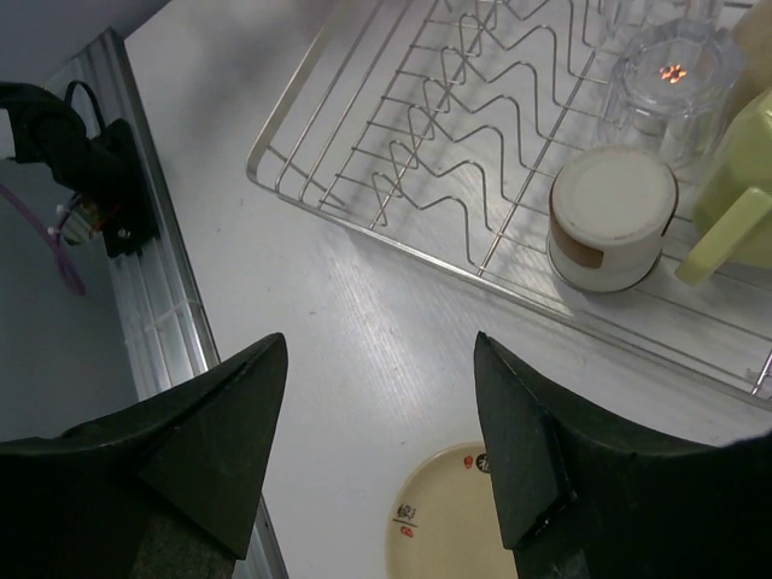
> The cream speckled plate at (443, 536) left or right of gripper?
Right
> Would a rightward motion of the gripper carry it toward the dish rack at (425, 126)? Reply YES or NO.
YES
> To get the dish rack at (425, 126) to the cream speckled plate at (443, 536), which way does it have to go in the frame: down or up?
Down
> Is it true that advancing the gripper 180 mm would make its fingertips overshoot the dish rack at (425, 126)? Reply YES or NO.
NO
